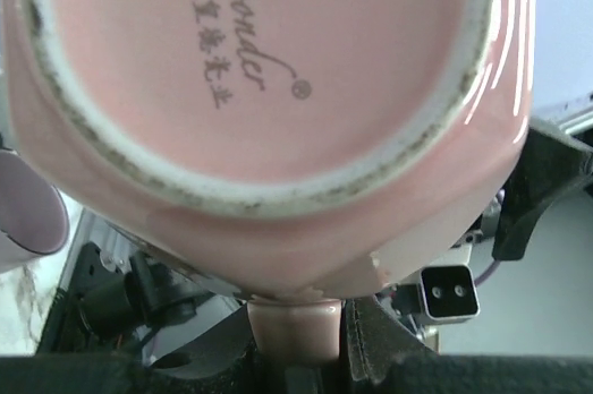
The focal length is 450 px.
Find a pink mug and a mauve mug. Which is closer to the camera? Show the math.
Pink mug: pixel (297, 118), depth: about 6.4 cm
Mauve mug: pixel (20, 225), depth: about 36.6 cm
Compare the depths: 6.4 < 36.6
Closer to the camera: pink mug
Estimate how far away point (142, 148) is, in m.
0.06
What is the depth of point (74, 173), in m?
0.06
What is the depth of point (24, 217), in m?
0.37
